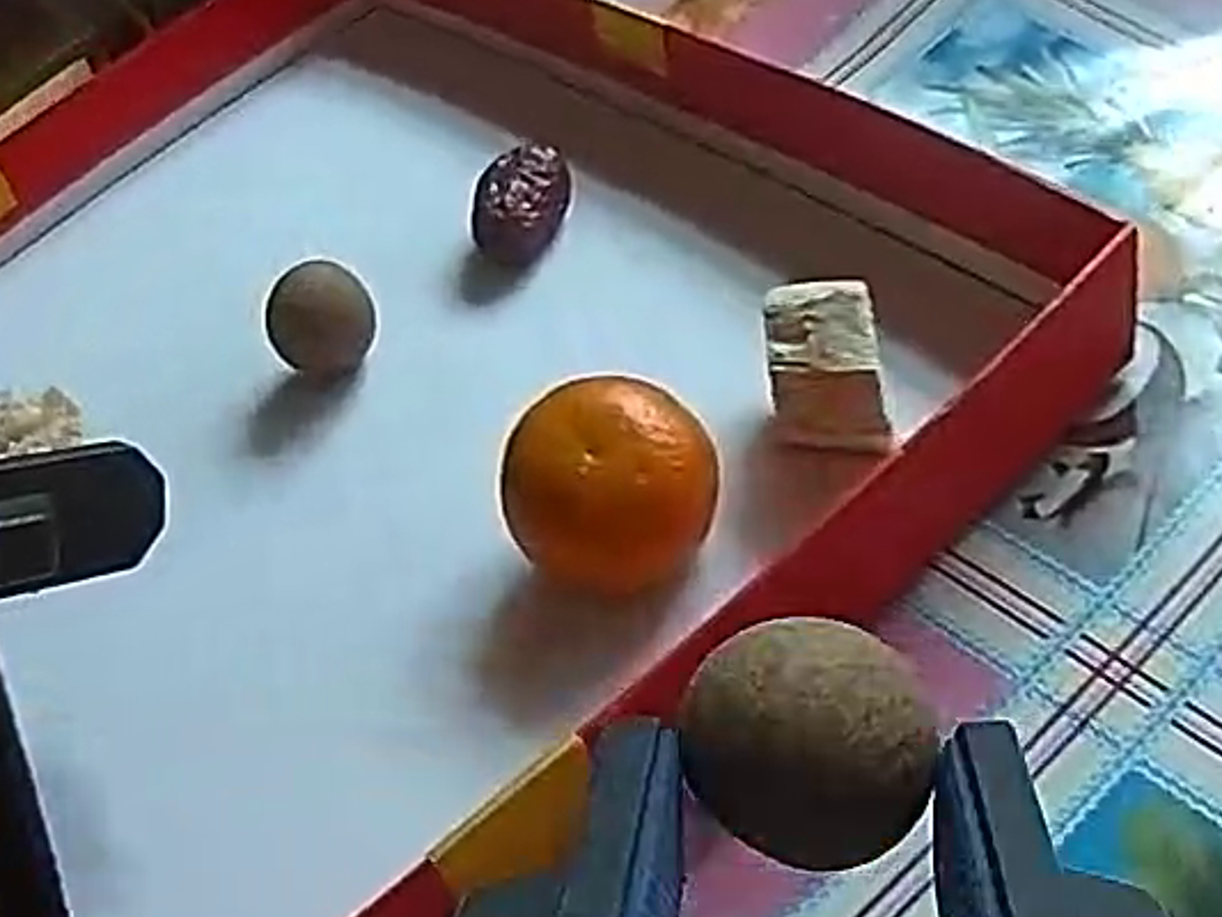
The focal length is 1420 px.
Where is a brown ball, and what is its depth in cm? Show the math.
Pixel: (815, 732)
Endpoints: (756, 848), (865, 631)
Size in the image = √((865 − 756)² + (848 − 631)²) = 243 px
Real size ≈ 2.1 cm
Distance = focal length × real size / size in the image = 1420 × 2.1 / 243 = 12.3 cm
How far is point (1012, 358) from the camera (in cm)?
21.1
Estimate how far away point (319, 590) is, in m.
0.233
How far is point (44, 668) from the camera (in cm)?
23.1
